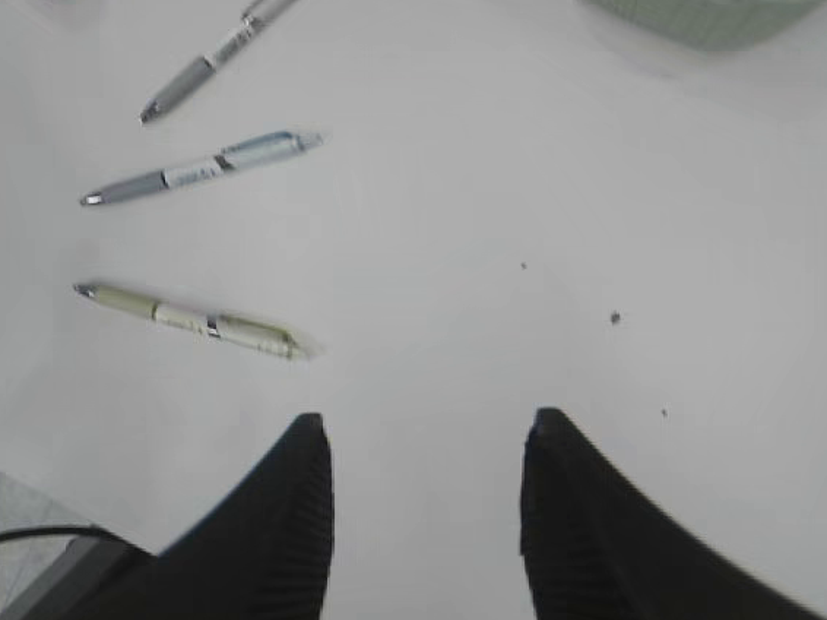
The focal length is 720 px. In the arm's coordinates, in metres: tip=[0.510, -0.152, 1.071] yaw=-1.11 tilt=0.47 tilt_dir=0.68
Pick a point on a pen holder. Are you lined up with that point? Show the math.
Pen holder: pixel (707, 2)
Going straight down, the gripper lands at: (469, 340)
Error right in the image ~ 0.114 m
Error up in the image ~ 0.161 m
Image right, in the arm's axes = (cos(yaw), sin(yaw)) = (cos(-1.11), sin(-1.11)) = (0.445, -0.896)
Image up, in the arm's axes = (-sin(yaw), cos(yaw)) = (0.896, 0.445)
Move = error right * image right + error up * image up = 0.114 * (0.445, -0.896) + 0.161 * (0.896, 0.445) = (0.195, -0.030) m
Target = tip + move = (0.510, -0.152) + (0.195, -0.030) = (0.705, -0.182) m
Distance to move = sqrt(0.195**2 + (-0.030)**2) = 0.197 m
Lined up (within 0.02 m)? 0.197 >= 0.02, so no
